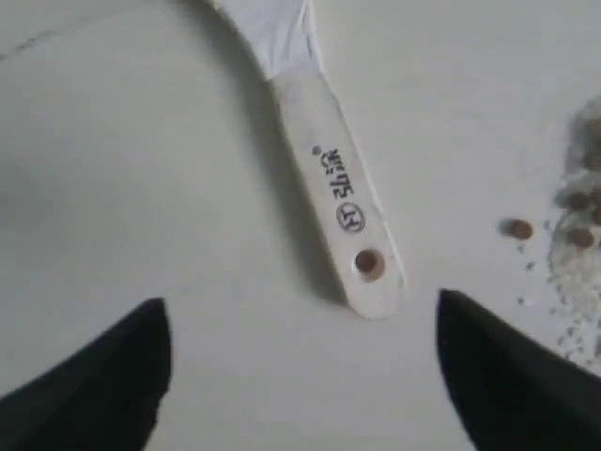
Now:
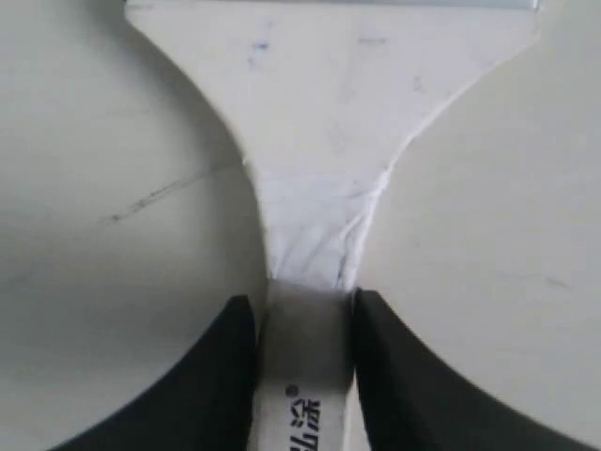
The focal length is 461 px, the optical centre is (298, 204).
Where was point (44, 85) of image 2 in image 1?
out of view
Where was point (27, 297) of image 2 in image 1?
out of view
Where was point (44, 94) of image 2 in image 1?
out of view
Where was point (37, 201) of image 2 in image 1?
out of view
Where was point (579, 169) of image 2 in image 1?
[328, 43]
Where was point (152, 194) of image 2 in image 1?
[26, 37]
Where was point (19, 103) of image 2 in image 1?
out of view
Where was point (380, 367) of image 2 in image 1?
on the gripper
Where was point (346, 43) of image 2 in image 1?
out of view
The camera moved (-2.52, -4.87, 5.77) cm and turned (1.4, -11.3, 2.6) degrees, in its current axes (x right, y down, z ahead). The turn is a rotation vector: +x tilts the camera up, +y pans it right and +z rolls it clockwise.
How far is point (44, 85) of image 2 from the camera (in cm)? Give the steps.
Match in image 1: out of view, so can't triangulate
Depth ≈ 12.5 cm
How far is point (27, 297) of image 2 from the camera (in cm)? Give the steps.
Match in image 1: out of view, so can't triangulate
Depth ≈ 13.6 cm
